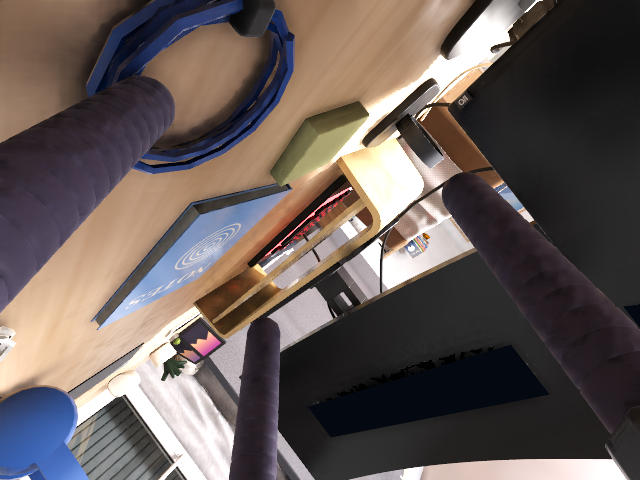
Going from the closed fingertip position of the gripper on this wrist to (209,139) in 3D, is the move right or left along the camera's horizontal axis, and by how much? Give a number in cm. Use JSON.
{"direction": "left", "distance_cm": 4.8}

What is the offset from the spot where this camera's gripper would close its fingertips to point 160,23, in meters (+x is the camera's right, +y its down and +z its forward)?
(-0.038, -0.055, -0.043)

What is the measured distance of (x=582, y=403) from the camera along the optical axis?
1.504 ft

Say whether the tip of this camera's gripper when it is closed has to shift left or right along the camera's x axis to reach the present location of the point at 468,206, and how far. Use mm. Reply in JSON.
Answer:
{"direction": "right", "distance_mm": 60}

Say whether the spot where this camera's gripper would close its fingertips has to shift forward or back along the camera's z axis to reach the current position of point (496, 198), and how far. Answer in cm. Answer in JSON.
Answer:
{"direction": "back", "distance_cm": 3.1}

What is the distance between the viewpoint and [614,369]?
0.063m

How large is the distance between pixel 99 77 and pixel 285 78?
0.253ft

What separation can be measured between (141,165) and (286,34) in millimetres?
80

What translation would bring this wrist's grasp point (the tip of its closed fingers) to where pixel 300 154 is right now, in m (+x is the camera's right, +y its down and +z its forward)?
(-0.007, -0.063, 0.137)

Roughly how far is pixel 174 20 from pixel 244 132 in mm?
82

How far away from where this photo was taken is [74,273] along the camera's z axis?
22.5 centimetres

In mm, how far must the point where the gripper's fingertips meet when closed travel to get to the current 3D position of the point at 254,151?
128

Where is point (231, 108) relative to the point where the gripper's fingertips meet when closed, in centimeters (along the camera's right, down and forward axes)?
(-3.8, -6.2, 3.7)

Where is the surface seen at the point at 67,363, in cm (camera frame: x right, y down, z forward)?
(-34.7, 17.0, 45.6)

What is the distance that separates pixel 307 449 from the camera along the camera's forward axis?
83.8 centimetres

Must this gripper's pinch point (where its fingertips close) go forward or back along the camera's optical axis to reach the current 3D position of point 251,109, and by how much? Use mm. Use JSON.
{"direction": "forward", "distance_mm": 35}

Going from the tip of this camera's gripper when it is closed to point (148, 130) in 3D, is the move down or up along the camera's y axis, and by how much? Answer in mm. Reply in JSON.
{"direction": "up", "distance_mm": 19}

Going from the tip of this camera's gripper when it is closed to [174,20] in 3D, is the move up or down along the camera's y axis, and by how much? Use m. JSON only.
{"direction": "up", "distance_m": 0.054}

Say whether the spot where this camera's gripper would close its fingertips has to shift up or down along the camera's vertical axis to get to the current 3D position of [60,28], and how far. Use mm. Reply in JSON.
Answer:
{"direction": "up", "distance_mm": 48}

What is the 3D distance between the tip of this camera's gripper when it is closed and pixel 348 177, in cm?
34.1
